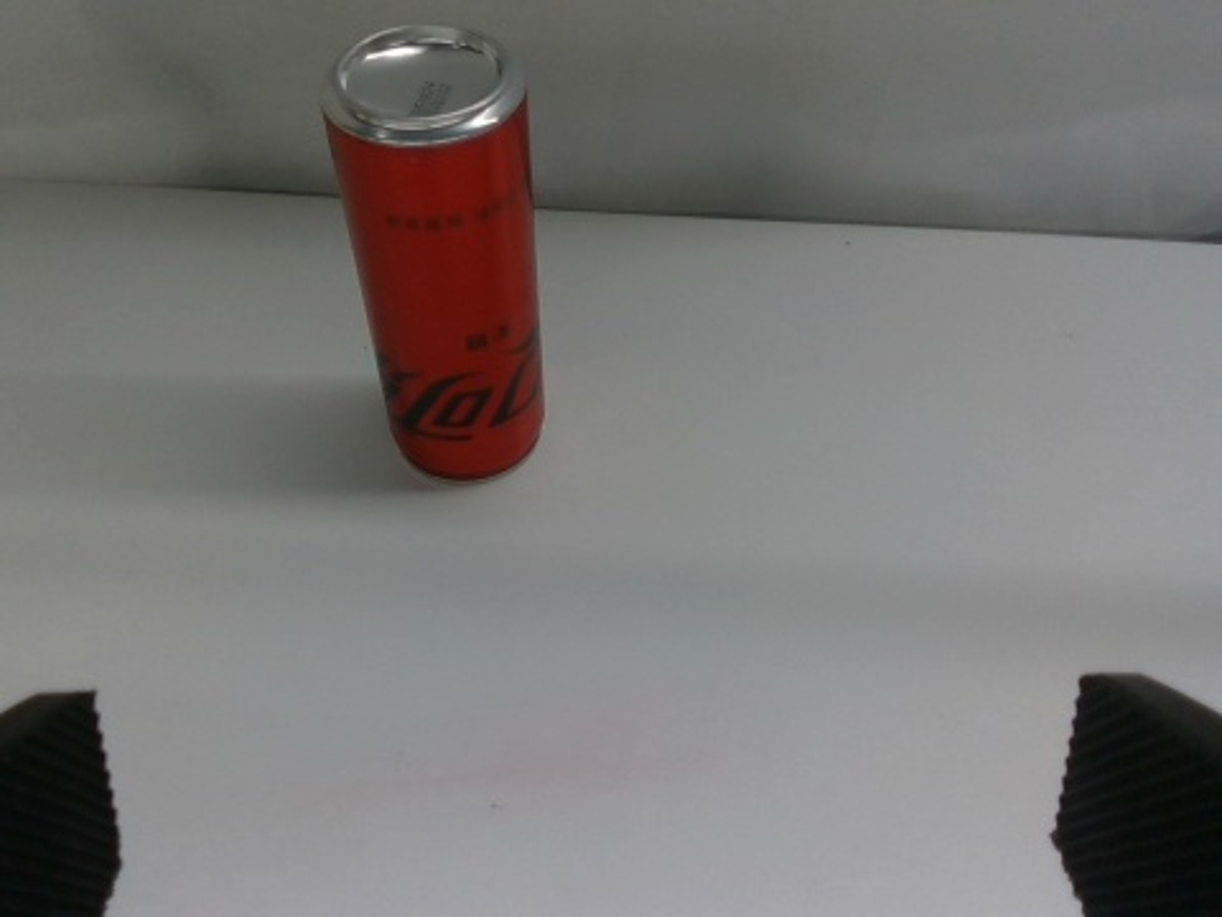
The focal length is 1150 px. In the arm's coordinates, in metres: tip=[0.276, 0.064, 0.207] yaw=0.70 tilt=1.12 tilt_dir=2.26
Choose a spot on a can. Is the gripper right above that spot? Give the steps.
Can: at (428, 85)
Spot straight below the gripper: below the picture
Gap right in the picture: about -0.038 m
Gap up in the picture: about 0.239 m
Picture right, in the arm's axes = (cos(yaw), sin(yaw)) = (cos(0.70), sin(0.70)) = (0.765, 0.644)
Picture up, in the arm's axes = (-sin(yaw), cos(yaw)) = (-0.644, 0.765)
Move = gap right * picture right + gap up * picture up = -0.038 * (0.765, 0.644) + 0.239 * (-0.644, 0.765) = (-0.183, 0.158) m
Goal = tip + move = (0.276, 0.064) + (-0.183, 0.158) = (0.093, 0.222) m
Length of the move = sqrt((-0.183)^2 + 0.158^2) = 0.242 m
Lined up (within 0.02 m)? 0.242 >= 0.02, so no
